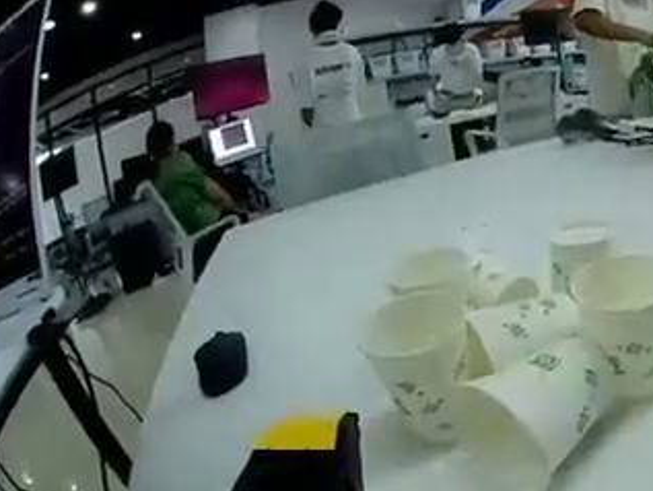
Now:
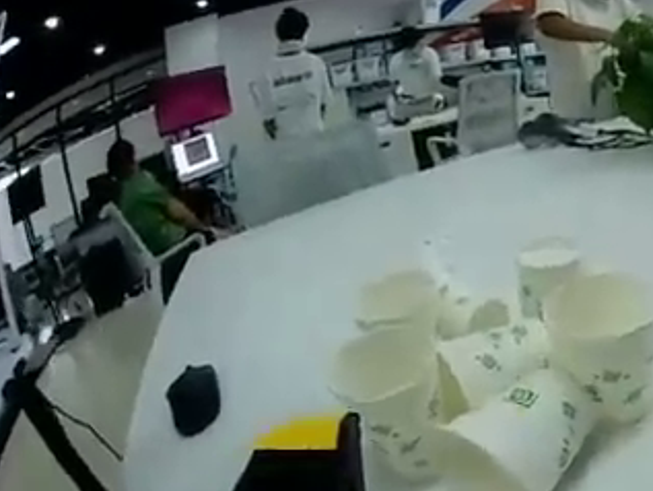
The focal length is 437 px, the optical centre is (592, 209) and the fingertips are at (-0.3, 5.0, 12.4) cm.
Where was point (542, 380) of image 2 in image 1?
[567, 348]
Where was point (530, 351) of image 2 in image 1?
[557, 324]
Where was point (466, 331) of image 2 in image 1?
[496, 302]
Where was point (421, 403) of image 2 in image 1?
[447, 364]
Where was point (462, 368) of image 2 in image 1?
[490, 335]
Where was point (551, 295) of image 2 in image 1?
[580, 270]
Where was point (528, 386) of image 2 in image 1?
[552, 352]
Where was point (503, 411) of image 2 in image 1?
[527, 373]
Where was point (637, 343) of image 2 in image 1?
out of view
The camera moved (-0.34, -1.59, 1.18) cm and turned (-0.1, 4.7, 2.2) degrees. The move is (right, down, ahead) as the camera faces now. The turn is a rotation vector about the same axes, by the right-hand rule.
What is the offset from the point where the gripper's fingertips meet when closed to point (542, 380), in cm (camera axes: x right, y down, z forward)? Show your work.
Match in image 1: (567, 348)
Lens distortion: too large to triangulate
Depth ≈ 24.5 cm
Right of the camera ≈ -2.9 cm
Down from the camera ≈ 10.2 cm
From the fingertips = (right, down, depth) - fingertips = (-2.9, 10.2, 24.5) - (-0.3, 5.0, 12.4) = (-2.6, 5.2, 12.1) cm
Between the fingers? no
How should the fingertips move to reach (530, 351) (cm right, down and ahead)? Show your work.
Match in image 1: (557, 324)
Lens distortion: too large to triangulate
Depth ≈ 28.6 cm
Right of the camera ≈ -4.2 cm
Down from the camera ≈ 9.7 cm
From the fingertips = (right, down, depth) - fingertips = (-4.2, 9.7, 28.6) - (-0.3, 5.0, 12.4) = (-3.9, 4.7, 16.2) cm
Between the fingers? no
